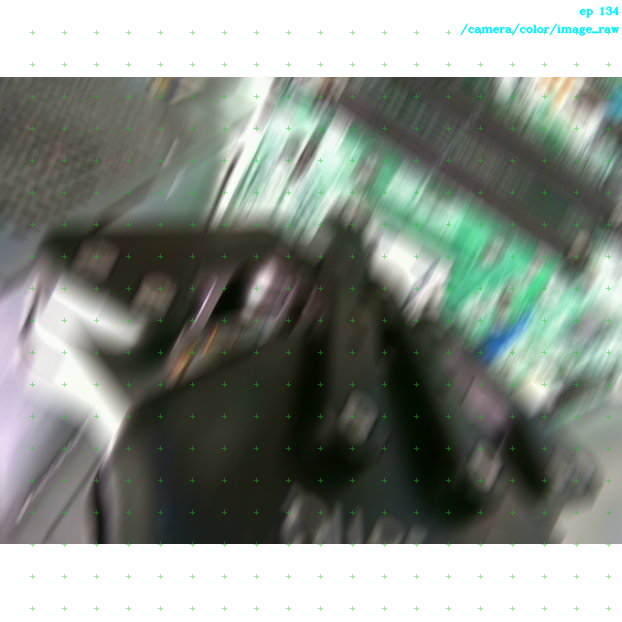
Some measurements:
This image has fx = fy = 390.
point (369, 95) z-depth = 15.6 cm
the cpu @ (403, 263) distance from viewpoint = 19.6 cm
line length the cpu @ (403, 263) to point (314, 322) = 10.8 cm
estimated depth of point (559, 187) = 16.2 cm
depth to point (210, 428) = 6.3 cm
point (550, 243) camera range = 17.6 cm
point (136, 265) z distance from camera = 8.1 cm
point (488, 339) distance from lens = 21.6 cm
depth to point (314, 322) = 10.3 cm
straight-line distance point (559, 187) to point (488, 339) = 8.8 cm
